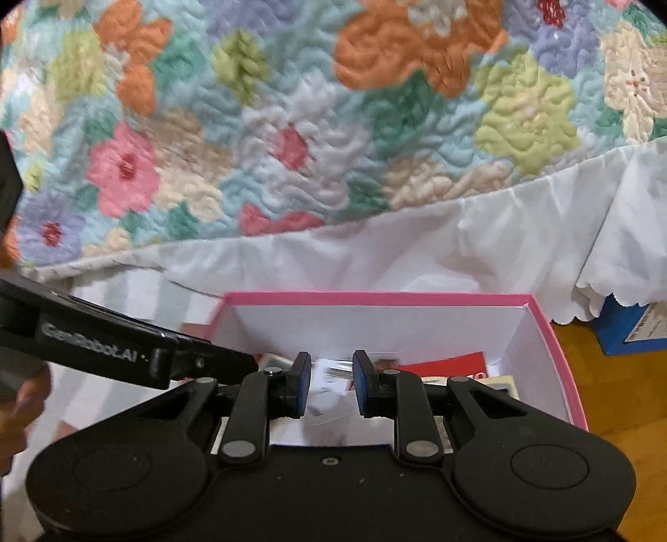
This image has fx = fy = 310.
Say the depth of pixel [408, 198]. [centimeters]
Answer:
Approximately 28.0 cm
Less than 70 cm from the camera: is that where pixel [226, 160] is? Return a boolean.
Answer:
True
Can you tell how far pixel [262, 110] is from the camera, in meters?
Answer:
Approximately 0.236 m
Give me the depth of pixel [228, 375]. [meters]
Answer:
Approximately 0.150 m
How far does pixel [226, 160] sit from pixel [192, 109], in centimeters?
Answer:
Approximately 7.0 cm
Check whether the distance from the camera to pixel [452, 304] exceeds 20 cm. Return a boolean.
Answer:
True
